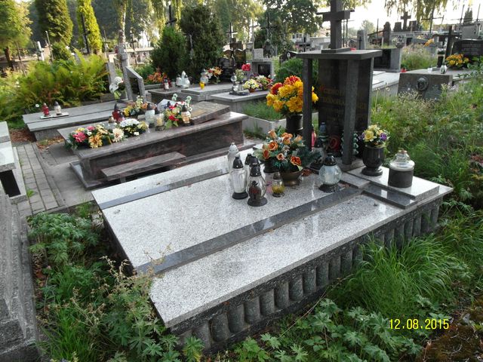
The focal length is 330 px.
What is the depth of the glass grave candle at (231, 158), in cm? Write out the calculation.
Endpoints: (235, 143), (228, 171)
Physical span ≈ 23.5 cm
Span in the image = sqrt((235 - 228)^2 + (171 - 143)^2) = 29 px
Depth = focal length * physical span / span in the image = 330 * 23.5 / 29 = 267.4 cm
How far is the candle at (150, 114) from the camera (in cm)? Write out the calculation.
Endpoints: (150, 103), (149, 126)
Physical span ≈ 32.4 cm
Span in the image = sqrt((150 - 149)^2 + (126 - 103)^2) = 23 px
Depth = focal length * physical span / span in the image = 330 * 32.4 / 23 = 464.9 cm
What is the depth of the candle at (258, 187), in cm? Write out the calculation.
Endpoints: (257, 161), (257, 206)
Physical span ≈ 30.8 cm
Span in the image = 206 - 161 = 45 px
Depth = focal length * physical span / span in the image = 330 * 30.8 / 45 = 225.9 cm
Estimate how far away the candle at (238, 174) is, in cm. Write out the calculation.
Endpoints: (237, 154), (240, 199)
Physical span ≈ 34.3 cm
Span in the image = sqrt((240 - 237)^2 + (199 - 154)^2) = 45 px
Depth = focal length * physical span / span in the image = 330 * 34.3 / 45 = 251.5 cm
